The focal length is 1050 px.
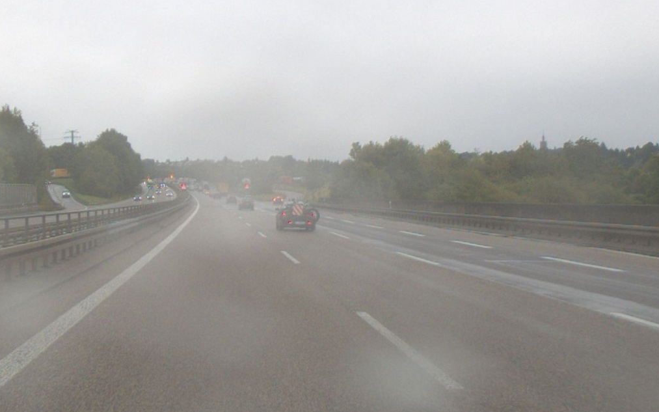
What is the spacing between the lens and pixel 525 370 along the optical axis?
33.8 feet

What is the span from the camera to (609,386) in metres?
9.38

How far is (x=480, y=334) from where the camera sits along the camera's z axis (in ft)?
42.4

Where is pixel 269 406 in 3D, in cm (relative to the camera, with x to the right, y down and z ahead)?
(-47, 148, 815)

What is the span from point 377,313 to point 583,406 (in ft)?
22.8

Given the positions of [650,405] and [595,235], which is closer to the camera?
[650,405]

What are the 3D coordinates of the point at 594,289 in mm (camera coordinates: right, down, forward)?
(4845, 1457, 19767)

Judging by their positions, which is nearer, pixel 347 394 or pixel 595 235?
pixel 347 394

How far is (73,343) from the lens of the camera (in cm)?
1136

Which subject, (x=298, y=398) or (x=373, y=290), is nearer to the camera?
(x=298, y=398)

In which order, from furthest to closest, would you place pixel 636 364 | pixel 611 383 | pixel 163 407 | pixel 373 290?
pixel 373 290, pixel 636 364, pixel 611 383, pixel 163 407

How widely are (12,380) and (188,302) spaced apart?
732 cm

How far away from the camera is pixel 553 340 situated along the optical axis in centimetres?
1254

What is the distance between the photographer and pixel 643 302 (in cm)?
1734

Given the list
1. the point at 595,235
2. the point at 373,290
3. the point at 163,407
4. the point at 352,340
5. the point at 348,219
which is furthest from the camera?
the point at 348,219

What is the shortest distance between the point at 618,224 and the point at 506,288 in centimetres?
2318

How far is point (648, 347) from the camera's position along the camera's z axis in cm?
1183

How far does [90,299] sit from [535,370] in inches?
346

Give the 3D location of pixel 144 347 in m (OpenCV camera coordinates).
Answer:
(-1.98, 1.45, 11.13)

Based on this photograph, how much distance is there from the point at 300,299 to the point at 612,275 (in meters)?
10.0

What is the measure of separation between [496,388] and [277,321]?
533 cm

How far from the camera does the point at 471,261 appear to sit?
28.9m

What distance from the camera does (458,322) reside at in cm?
1413
